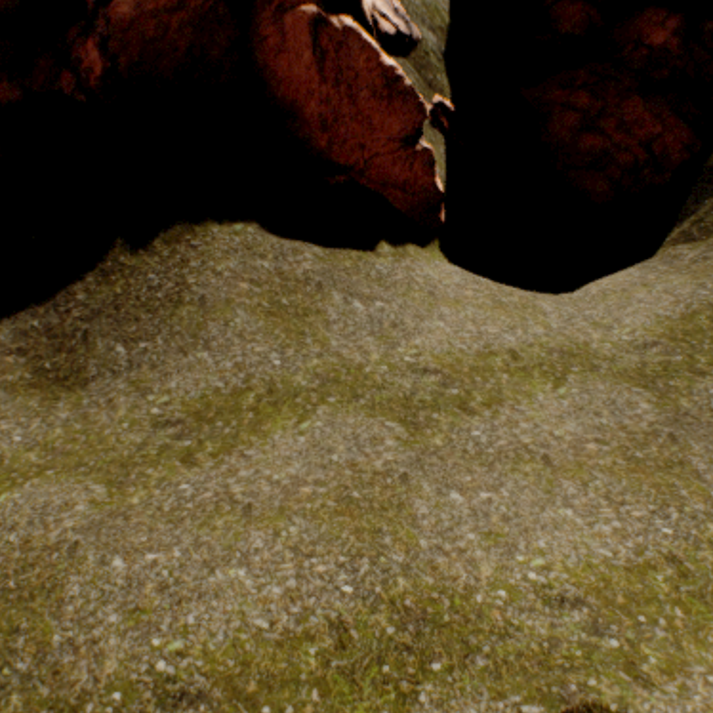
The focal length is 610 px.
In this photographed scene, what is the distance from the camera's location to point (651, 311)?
8422mm

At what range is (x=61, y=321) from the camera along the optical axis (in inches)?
321

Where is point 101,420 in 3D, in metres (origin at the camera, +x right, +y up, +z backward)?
(-2.88, -0.74, -7.21)

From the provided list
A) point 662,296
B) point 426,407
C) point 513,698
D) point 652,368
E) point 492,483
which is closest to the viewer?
point 513,698

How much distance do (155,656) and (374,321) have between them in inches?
184

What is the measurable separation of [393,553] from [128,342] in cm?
447

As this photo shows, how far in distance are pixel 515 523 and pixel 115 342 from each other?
5.32m

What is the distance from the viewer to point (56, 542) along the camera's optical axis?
5665 millimetres

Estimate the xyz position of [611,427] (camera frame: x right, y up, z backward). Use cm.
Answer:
(289, -81, -668)

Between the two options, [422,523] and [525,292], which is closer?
[422,523]

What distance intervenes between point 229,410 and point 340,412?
49.8 inches

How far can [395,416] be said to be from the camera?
6.78m

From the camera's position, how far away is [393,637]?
4.73 metres

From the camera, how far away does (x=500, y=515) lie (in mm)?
5680

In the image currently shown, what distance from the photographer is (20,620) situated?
16.9 feet

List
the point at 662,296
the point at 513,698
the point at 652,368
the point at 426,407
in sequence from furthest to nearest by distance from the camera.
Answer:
1. the point at 662,296
2. the point at 652,368
3. the point at 426,407
4. the point at 513,698

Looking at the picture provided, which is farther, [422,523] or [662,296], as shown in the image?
[662,296]

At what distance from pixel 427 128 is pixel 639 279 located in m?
4.52

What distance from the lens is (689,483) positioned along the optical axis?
19.9ft

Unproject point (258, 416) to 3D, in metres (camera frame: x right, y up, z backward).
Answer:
(-1.06, -0.68, -6.86)

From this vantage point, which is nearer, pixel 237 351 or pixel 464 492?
pixel 464 492

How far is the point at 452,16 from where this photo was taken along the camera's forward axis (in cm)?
1217

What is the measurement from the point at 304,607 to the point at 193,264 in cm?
508
